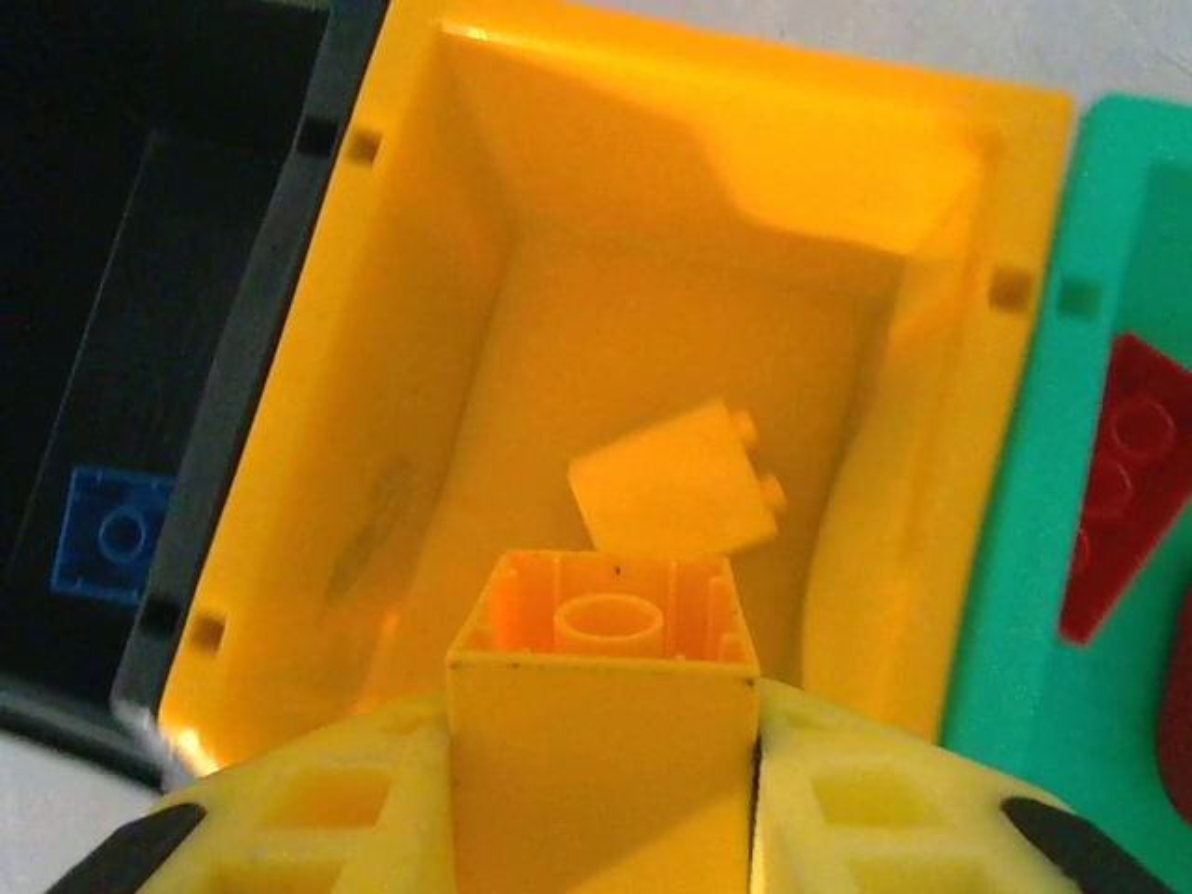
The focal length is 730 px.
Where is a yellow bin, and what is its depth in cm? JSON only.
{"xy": [466, 280], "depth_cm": 17.3}
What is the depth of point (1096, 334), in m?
0.112
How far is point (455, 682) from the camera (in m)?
0.072
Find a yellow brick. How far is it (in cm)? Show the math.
Pixel: (598, 708)
Endpoints: (449, 722), (757, 722)
Apparent size = 757 - 449 = 308 px
Physical size ≈ 3.1 cm
Distance from the camera = focal length * physical size / apparent size = 730 * 3.1 / 308 = 7.3 cm
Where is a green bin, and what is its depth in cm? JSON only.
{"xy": [1027, 596], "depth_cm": 10.9}
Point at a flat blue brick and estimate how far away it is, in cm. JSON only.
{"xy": [116, 535], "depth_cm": 18.9}
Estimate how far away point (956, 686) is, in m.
0.110
